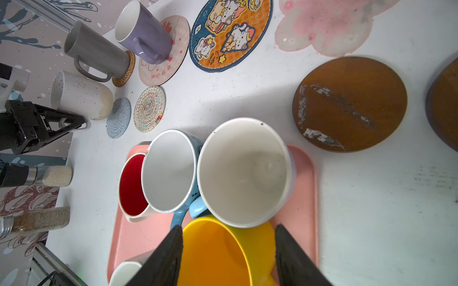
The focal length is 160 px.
Would a move to the left bring the gripper in line with the brown disc at 350,99?
[A] Yes
[B] No
[B] No
Approach-axis distance from fingertips to the yellow cup, please.
[A] 0.045 metres
[B] 0.067 metres
[C] 0.031 metres
[D] 0.098 metres
[B] 0.067 metres
Find the distance between the brown disc at 350,99 and the camera.
[A] 0.357 metres
[B] 0.185 metres
[B] 0.185 metres
